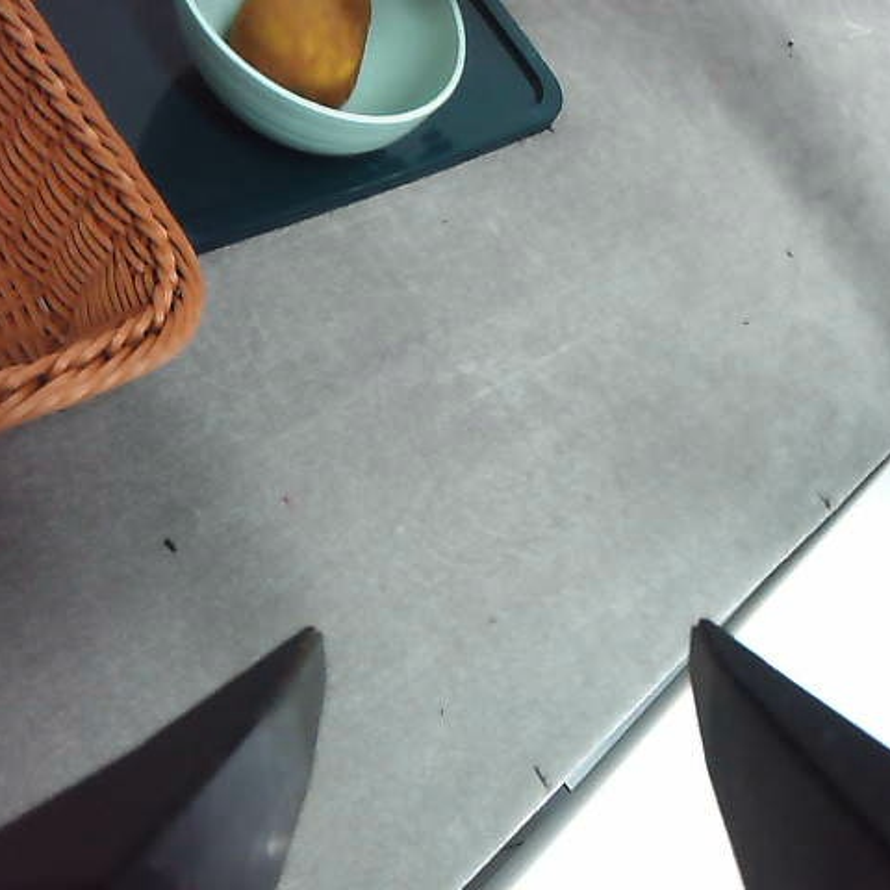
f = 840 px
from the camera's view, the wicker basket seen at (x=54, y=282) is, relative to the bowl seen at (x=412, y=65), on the left.
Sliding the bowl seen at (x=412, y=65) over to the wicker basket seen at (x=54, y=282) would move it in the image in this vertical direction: down.
